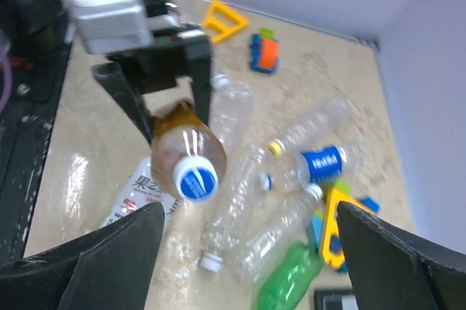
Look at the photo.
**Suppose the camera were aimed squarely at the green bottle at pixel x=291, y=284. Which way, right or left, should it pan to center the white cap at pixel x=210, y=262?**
left

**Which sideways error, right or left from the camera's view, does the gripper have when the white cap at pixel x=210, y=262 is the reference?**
right

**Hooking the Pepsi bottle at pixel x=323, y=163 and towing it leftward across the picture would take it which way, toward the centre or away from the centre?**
toward the centre

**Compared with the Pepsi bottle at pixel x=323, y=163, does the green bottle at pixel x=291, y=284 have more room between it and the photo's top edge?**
yes

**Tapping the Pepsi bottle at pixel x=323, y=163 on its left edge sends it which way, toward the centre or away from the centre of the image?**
away from the centre

